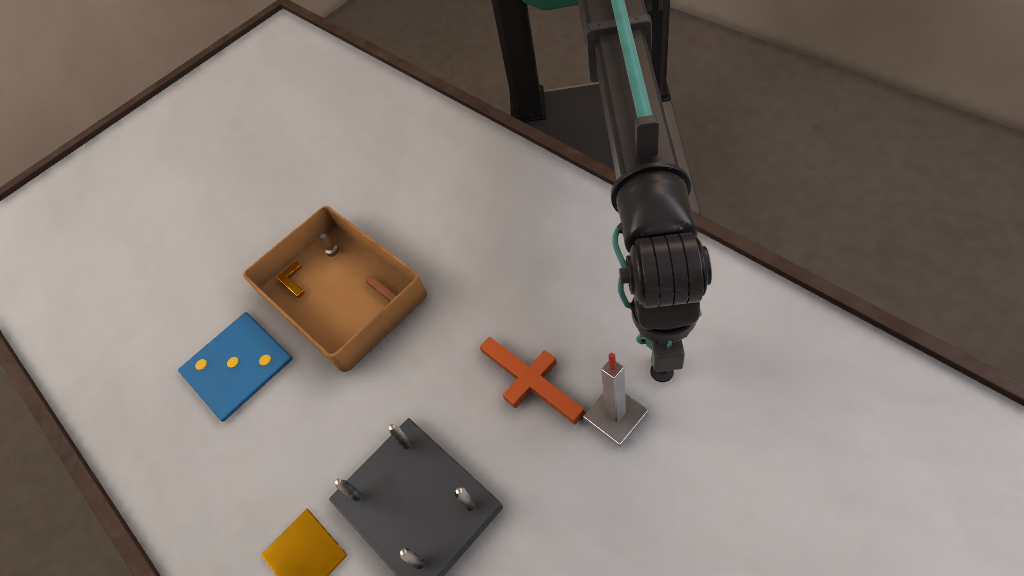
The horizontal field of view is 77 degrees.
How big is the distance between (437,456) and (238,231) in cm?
53.6

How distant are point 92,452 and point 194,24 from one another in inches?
80.11

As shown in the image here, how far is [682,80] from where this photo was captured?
219.5cm

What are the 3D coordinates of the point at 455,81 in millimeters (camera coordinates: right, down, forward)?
(-209, -765, 2384)

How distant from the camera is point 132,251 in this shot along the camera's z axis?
41.36 inches

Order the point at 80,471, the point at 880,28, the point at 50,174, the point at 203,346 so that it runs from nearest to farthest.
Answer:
the point at 80,471, the point at 203,346, the point at 50,174, the point at 880,28

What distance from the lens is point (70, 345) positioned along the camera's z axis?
0.962 meters

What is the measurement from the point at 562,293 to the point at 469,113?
0.409 metres

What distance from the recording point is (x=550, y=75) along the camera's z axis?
231.8cm

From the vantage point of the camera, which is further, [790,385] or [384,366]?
[384,366]

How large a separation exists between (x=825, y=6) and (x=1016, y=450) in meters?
1.745

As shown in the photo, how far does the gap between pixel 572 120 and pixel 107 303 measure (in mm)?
1244

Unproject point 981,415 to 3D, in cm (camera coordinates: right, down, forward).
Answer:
(51.2, 13.9, 70.2)

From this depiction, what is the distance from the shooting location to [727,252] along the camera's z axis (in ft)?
2.848

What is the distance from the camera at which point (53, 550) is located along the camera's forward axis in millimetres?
1623

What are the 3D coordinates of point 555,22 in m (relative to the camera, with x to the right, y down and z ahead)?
(0.168, -1.024, 2.483)

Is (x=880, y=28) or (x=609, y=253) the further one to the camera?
(x=880, y=28)

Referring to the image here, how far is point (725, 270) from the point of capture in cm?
85.3

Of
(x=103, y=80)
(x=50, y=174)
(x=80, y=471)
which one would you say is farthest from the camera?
(x=103, y=80)

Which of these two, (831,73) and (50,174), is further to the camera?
(831,73)

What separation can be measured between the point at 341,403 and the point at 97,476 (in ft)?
1.081

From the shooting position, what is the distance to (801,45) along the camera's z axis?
2153 mm

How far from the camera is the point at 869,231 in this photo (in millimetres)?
1754
